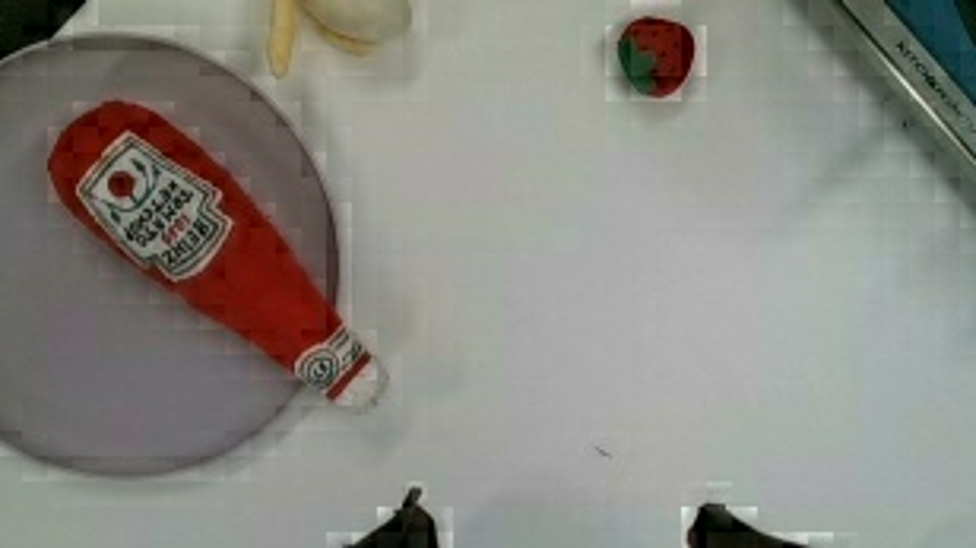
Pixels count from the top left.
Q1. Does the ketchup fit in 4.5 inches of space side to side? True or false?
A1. True.

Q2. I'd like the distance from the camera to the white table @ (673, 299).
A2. ~21.9 inches.

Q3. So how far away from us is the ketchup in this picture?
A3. ~19.6 inches.

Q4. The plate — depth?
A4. ~20.5 inches.

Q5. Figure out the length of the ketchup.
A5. ~7.9 inches.

